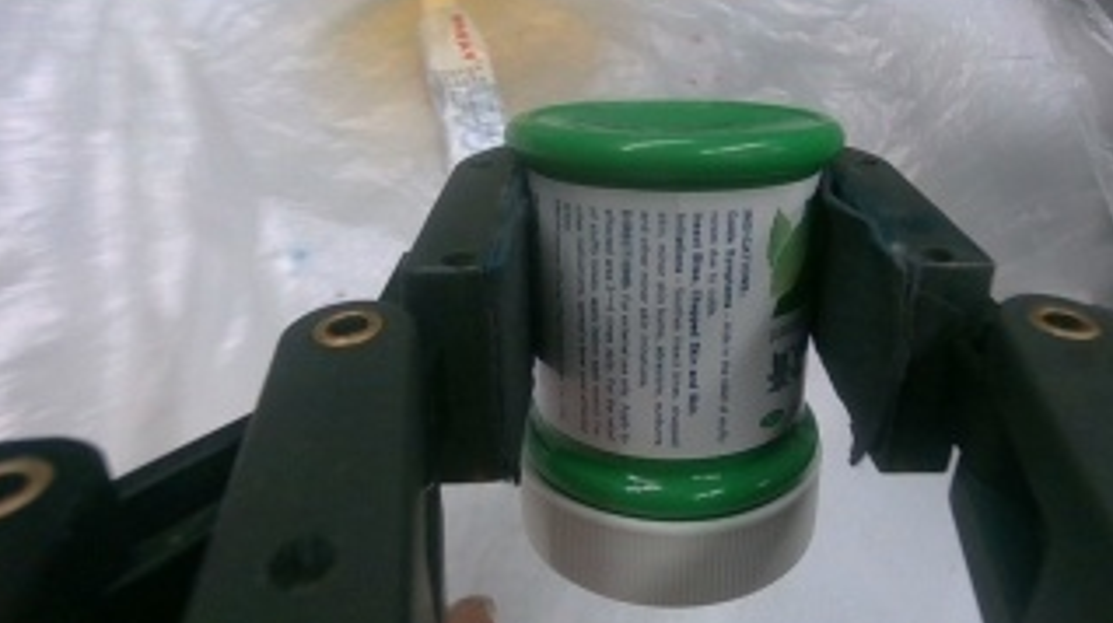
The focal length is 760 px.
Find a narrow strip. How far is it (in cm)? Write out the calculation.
Pixel: (463, 82)
Edges: (429, 81), (490, 66)
Size in pixels = √((490 − 429)² + (81 − 66)²) = 63 px
Real size ≈ 2.2 cm
Depth = focal length × real size ÷ size in pixels = 760 × 2.2 ÷ 63 = 26.5 cm
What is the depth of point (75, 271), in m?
0.21
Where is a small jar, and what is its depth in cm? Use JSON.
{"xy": [673, 309], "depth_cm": 7.7}
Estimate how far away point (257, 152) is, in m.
0.25
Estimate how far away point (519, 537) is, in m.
0.19
